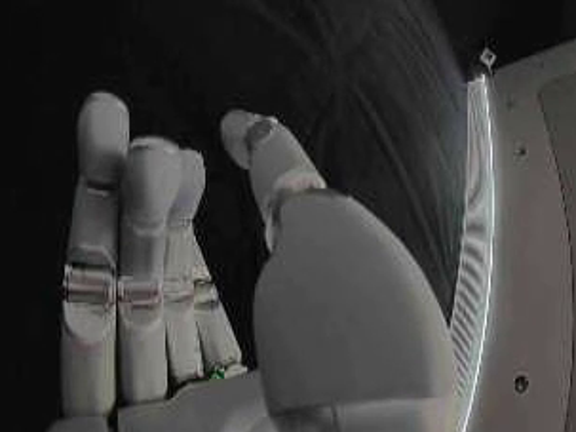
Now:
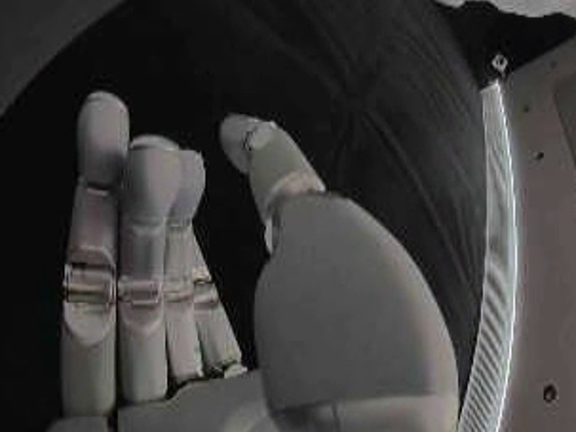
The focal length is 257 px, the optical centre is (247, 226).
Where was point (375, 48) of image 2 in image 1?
[361, 26]
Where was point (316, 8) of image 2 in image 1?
out of view
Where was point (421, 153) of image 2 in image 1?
[403, 135]
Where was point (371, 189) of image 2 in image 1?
[351, 166]
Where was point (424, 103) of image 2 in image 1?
[409, 87]
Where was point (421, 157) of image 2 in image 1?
[403, 139]
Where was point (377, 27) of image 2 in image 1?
[365, 5]
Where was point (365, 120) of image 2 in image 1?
[348, 96]
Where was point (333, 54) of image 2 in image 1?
[318, 26]
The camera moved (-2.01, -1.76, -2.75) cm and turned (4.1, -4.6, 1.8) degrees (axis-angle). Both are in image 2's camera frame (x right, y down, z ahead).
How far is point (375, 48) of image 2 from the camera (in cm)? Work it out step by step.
Same point in image 1: (361, 26)
Lens distortion: too large to triangulate
Depth by eye: about 112.6 cm
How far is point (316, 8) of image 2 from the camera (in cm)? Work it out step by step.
Same point in image 1: out of view, so can't triangulate
Depth by eye: about 95.5 cm
